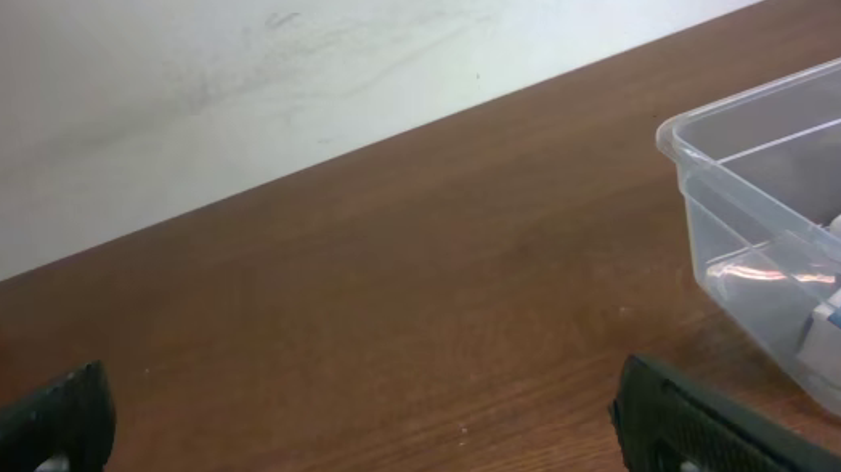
So how far away from us is the container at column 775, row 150 in this picture? Roughly is fine.
about 279 mm
Give the lateral move that would center the gripper on the container. Roughly is fine.
right: 220 mm
